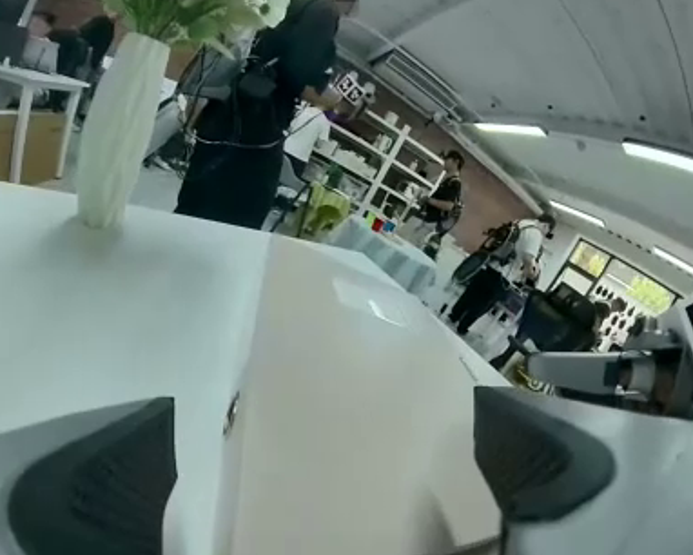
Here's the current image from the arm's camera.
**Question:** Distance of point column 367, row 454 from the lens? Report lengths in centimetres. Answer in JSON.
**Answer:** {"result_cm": 20}

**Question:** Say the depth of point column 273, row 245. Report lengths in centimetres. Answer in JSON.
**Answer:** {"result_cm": 49}

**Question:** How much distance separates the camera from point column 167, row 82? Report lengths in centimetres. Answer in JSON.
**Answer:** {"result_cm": 290}

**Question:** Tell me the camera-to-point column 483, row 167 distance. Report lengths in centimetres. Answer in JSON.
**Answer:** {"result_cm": 472}

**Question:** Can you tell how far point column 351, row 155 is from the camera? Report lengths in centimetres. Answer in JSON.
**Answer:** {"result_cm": 384}

